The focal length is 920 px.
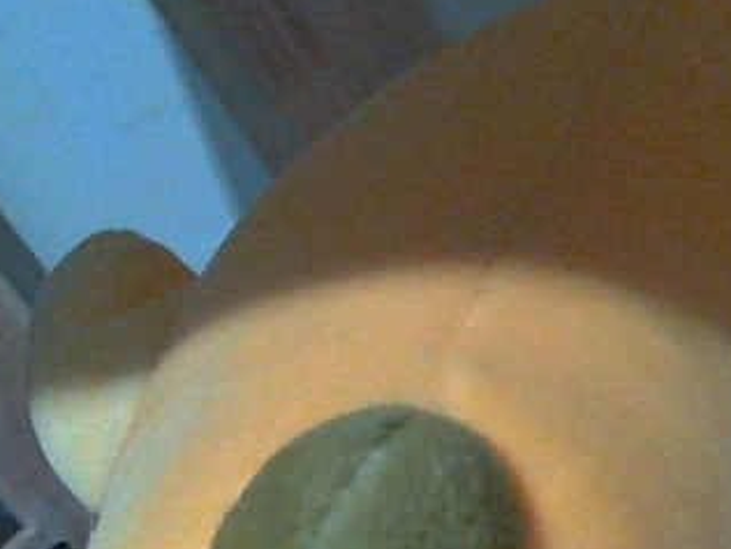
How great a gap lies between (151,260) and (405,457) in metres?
0.09

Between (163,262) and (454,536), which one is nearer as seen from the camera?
(454,536)

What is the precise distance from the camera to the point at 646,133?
9.9 centimetres

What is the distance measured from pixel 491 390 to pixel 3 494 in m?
0.40

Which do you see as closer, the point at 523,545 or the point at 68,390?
the point at 523,545

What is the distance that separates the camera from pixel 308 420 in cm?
7.2

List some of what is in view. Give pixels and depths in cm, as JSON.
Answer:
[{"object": "orange plush toy", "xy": [618, 388], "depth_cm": 7.2}]

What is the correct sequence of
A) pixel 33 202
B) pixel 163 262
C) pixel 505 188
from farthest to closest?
pixel 33 202, pixel 163 262, pixel 505 188

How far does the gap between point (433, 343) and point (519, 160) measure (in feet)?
0.09

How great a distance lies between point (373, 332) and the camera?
78mm

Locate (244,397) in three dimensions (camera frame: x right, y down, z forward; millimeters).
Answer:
(-10, 11, 79)

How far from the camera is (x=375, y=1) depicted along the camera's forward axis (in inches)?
9.97

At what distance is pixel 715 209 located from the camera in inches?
3.70

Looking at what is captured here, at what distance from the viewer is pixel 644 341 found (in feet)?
0.26

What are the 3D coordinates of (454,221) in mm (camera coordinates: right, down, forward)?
(8, -5, 88)

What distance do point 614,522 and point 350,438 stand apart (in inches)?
0.78

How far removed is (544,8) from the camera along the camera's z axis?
0.12m

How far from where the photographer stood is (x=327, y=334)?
81mm
